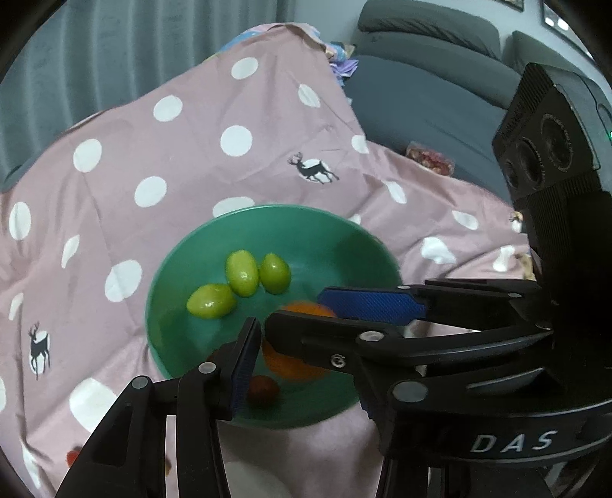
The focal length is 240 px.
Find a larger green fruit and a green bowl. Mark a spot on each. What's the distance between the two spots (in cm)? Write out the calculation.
Larger green fruit: pixel (241, 270), depth ≈ 23.6 cm
Green bowl: pixel (326, 249), depth ≈ 25.4 cm
Difference across the image ≈ 9.1 cm
Depth difference = 25.4 − 23.6 = 1.8 cm
Distance = √(difference across the image² + depth difference²) = √(9.1² + 1.8²) = 9.3 cm
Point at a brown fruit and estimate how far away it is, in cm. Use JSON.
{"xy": [264, 391], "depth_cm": 14.0}
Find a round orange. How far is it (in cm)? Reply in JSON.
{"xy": [292, 369], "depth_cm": 10.1}
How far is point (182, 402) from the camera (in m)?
0.06
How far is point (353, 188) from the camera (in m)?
0.44
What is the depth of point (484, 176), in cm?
43.1
